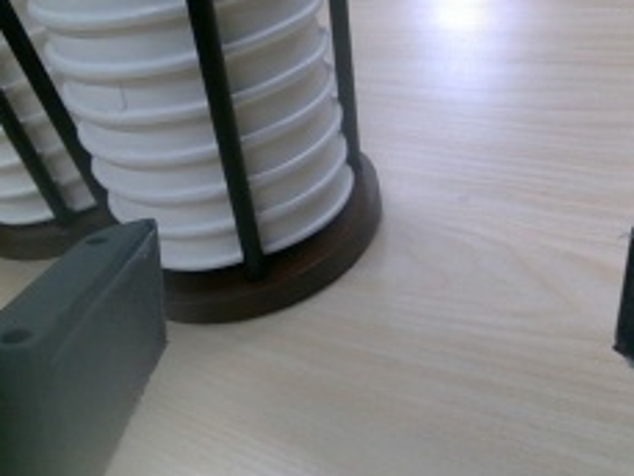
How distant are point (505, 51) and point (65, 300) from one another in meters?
0.306

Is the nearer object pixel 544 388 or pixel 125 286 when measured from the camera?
pixel 125 286

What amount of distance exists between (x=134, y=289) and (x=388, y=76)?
26.8 centimetres

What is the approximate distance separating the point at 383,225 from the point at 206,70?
98mm

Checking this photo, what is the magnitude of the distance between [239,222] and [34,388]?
0.122m

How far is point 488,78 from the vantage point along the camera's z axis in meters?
0.304

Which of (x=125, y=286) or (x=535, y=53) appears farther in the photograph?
(x=535, y=53)

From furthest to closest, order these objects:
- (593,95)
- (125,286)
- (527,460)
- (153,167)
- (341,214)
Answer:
(593,95)
(341,214)
(153,167)
(527,460)
(125,286)

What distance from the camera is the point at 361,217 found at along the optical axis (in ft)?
0.707

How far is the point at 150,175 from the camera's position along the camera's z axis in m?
0.184

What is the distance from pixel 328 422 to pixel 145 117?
0.321ft

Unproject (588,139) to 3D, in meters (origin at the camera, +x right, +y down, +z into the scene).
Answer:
(0.112, -0.041, 0.243)

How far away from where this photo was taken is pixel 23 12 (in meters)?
0.199

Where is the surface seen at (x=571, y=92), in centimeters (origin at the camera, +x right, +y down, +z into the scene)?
(12.0, -6.9, 27.6)

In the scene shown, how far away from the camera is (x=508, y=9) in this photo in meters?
0.374

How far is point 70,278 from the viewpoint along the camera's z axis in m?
0.081

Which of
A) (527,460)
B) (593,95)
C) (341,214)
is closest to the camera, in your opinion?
(527,460)

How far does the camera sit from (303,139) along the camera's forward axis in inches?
7.48

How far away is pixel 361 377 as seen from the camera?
0.174 metres

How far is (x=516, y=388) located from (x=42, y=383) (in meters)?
0.127

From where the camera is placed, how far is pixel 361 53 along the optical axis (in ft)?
1.201

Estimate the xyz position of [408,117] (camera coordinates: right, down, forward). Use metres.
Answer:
(0.045, -0.059, 0.291)

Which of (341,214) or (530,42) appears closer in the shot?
(341,214)
